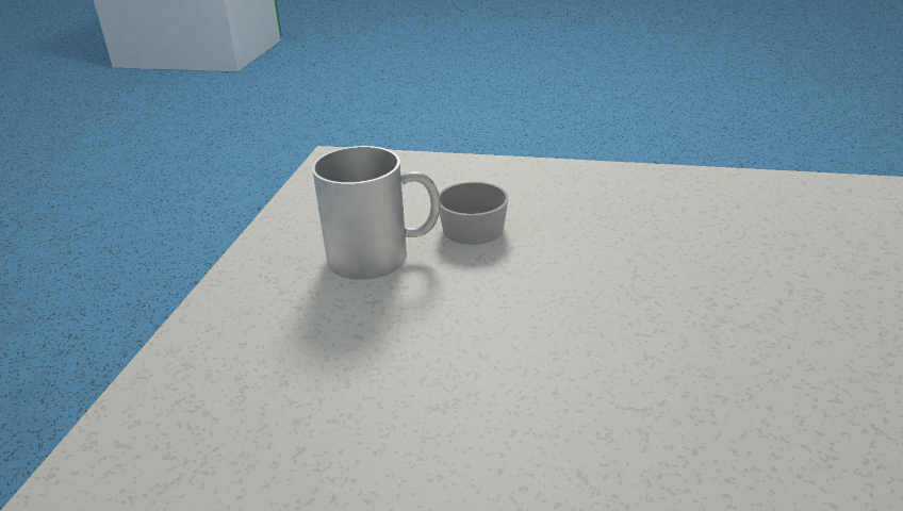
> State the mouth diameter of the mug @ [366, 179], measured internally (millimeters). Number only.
80
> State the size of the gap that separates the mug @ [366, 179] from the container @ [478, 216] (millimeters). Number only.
17
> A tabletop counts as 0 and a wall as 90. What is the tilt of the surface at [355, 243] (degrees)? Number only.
89
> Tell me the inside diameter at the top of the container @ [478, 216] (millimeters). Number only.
71
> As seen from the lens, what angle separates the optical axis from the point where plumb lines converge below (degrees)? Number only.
58
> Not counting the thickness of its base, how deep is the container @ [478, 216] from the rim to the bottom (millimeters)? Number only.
33
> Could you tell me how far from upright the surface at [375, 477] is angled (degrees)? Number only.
90
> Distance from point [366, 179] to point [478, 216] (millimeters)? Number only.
123
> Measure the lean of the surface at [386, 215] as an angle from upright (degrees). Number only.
0
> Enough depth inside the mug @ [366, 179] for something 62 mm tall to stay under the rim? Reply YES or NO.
YES
